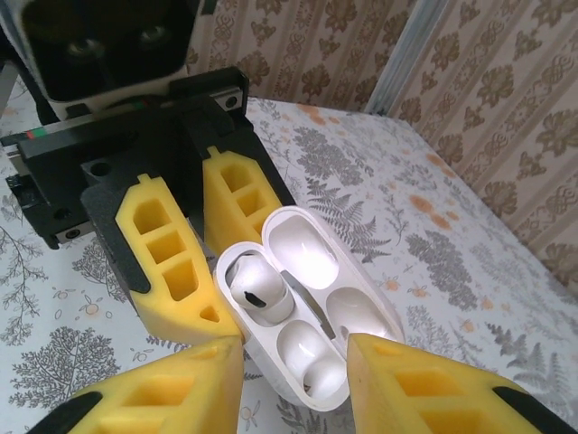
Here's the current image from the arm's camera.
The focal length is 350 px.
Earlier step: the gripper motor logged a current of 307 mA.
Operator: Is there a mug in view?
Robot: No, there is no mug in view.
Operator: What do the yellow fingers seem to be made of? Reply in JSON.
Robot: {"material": "plastic"}
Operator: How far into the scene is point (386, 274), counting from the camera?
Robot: 41.1 centimetres.
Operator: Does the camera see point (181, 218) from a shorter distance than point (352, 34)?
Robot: Yes.
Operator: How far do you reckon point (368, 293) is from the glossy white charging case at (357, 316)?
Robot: 0.9 centimetres.
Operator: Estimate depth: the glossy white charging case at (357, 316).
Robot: 11.0 centimetres.
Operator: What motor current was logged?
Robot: The logged motor current was 307 mA.
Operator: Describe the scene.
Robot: An open, glossy white case with rounded hollows is held among yellow gripper fingers. Another gripper with a black body reaches in from the upper left. Below is a pale cloth printed with plants, and patterned brown and beige wallpaper is behind.
